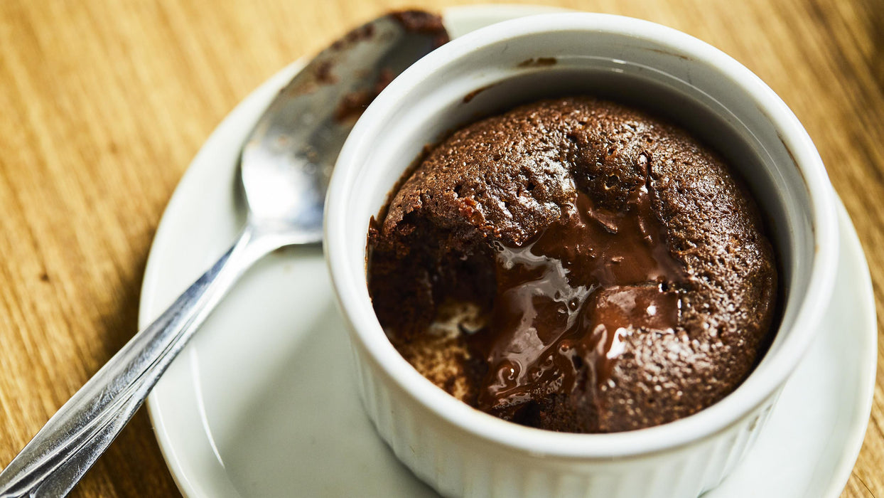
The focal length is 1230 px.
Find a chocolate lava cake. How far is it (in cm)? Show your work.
Position in the image: (576, 269)
Endpoints: (368, 242), (774, 294)
Size in pixels = sqrt((774 - 368)**2 + (294 - 242)**2) = 409 px
Actual size ~ 7.3 cm
Depth = focal length * actual size / size in pixels = 1230 * 7.3 / 409 = 22.0 cm
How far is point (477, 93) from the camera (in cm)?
22.9
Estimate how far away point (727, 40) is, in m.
0.281
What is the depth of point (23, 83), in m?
0.279
